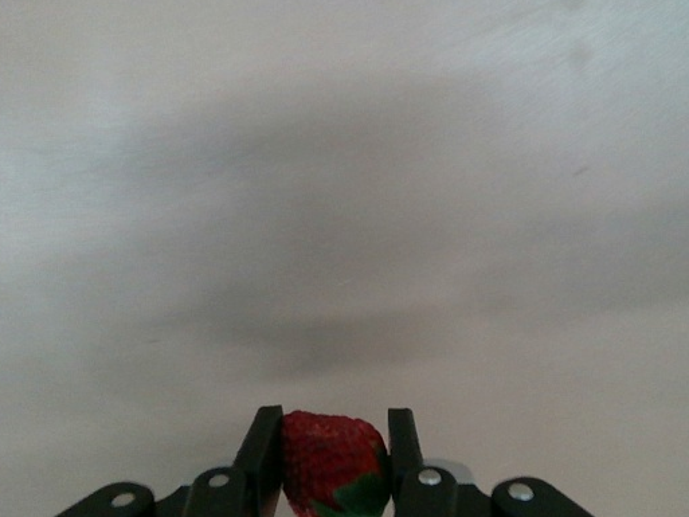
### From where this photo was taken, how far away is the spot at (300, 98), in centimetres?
Close to 22.5 cm.

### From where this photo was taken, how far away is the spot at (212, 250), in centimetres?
Close to 25.5 cm.

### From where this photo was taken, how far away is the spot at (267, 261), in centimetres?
Close to 25.2 cm.

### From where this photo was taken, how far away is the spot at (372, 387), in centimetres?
Close to 26.4 cm.

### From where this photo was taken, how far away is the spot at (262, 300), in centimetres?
Close to 25.9 cm.

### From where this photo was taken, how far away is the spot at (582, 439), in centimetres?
Close to 25.3 cm.

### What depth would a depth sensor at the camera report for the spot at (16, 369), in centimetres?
29.8 cm, roughly.

